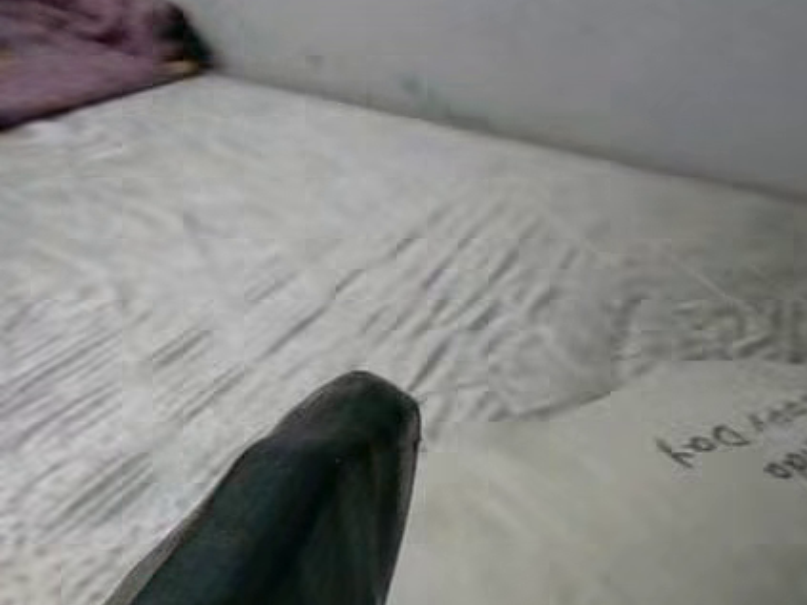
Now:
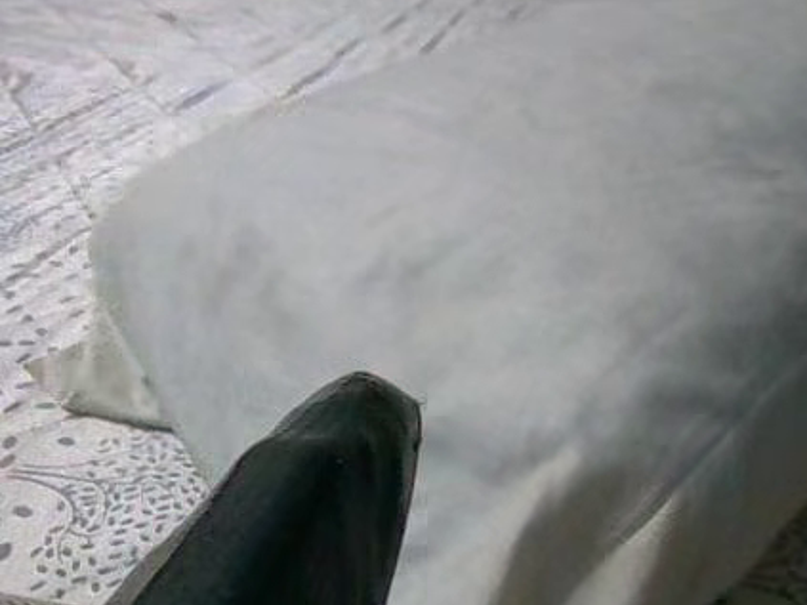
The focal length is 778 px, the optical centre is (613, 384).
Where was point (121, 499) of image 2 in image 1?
out of view
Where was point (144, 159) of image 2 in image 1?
[98, 451]
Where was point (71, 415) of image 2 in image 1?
out of view
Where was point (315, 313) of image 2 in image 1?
out of view
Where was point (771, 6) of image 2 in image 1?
[672, 547]
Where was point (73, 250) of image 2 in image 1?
out of view
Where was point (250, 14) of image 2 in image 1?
[268, 220]
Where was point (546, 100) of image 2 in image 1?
out of view
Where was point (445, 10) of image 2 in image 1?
[457, 230]
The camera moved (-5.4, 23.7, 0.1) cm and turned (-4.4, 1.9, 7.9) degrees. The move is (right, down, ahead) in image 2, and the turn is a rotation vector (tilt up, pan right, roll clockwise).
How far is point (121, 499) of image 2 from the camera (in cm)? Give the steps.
In image 1: out of view, so can't triangulate
Depth by eye ≈ 33.1 cm
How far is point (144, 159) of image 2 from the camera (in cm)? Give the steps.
In image 1: (98, 451)
Lens distortion: small
Without the rotation = (98, 451) rotated by (4.4, -1.9, -7.9) degrees = (74, 465)
Shift in y = 465 - 159 = 306 px
Pixels from centre = 465 - 384 = 81 px
Depth = (focal length · move down - pixels from centre · move ahead) / shift = (778 · 23.7 - 81 · 0.1) / 306 = (18438.6 - 8.1) / 306 = 18430.5 / 306 = 60.2 cm
